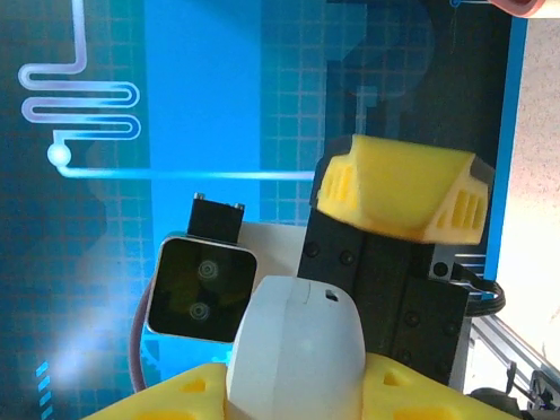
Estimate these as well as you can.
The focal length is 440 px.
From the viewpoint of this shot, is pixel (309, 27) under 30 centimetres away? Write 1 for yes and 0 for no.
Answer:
0
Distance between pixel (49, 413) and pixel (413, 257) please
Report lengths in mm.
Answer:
My estimate is 944 millimetres.
